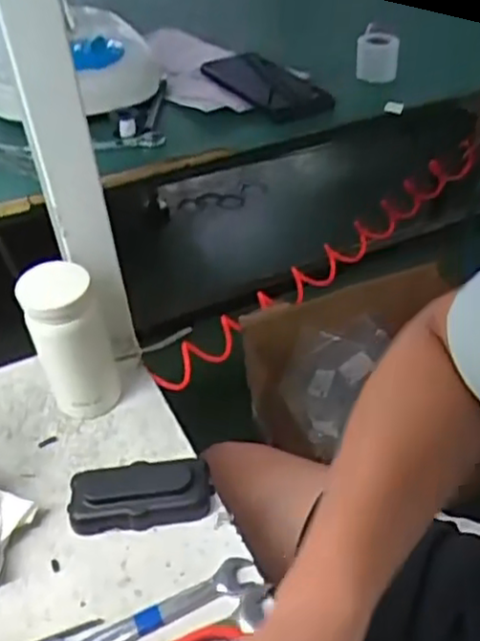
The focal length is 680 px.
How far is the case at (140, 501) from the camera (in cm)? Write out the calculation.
Edge pixels: (67, 508), (211, 483)
Real size ≈ 11.5 cm
Size in the image = √((211 − 67)² + (508 − 483)²) = 146 px
Distance from the camera = focal length × real size / size in the image = 680 × 11.5 / 146 = 53.6 cm
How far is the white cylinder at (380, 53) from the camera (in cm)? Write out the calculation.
Edge pixels: (374, 23), (374, 83)
Real size ≈ 7.6 cm
Size in the image = 83 − 23 = 60 px
Distance from the camera = focal length × real size / size in the image = 680 × 7.6 / 60 = 86.1 cm
